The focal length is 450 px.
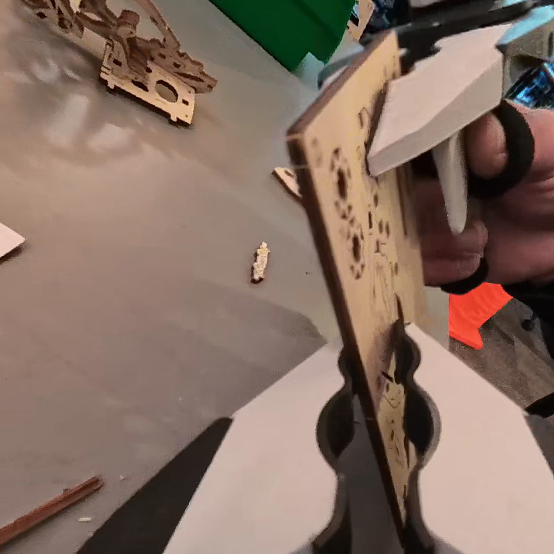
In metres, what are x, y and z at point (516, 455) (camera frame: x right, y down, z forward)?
(0.044, 0.032, 0.071)

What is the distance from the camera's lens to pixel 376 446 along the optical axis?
12.0 centimetres

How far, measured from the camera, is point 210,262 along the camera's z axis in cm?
25.5

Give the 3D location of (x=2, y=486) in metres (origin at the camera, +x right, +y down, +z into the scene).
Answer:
(-0.079, 0.064, 0.146)

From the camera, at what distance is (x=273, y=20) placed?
448 millimetres

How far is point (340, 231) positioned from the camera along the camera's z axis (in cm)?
10.3

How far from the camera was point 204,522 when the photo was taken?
0.229 ft

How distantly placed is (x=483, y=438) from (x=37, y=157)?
226mm

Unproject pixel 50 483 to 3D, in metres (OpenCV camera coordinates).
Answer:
(-0.070, 0.067, 0.152)

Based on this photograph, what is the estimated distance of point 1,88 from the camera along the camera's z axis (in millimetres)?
255

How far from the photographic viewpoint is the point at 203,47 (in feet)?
1.30

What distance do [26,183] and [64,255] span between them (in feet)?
0.12

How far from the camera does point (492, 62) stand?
5.45 inches

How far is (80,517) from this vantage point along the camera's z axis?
148 mm
